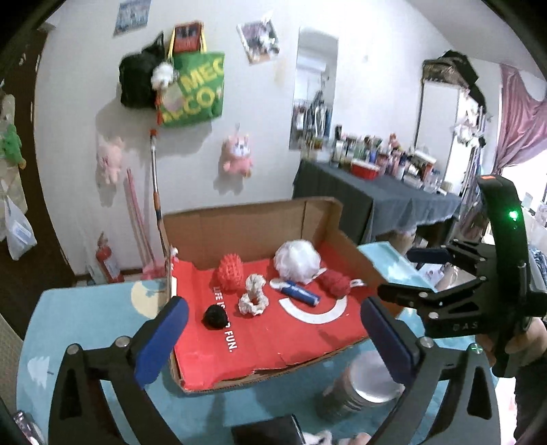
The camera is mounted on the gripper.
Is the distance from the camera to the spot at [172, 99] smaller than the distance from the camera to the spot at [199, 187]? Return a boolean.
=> true
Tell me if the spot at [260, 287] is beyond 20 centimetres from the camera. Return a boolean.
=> true
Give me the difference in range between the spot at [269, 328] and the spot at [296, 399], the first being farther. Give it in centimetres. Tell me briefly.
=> The spot at [269, 328] is 10 centimetres farther back.
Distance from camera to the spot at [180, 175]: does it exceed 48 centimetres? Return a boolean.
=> true
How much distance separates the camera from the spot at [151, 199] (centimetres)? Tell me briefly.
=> About 109 centimetres from the camera.
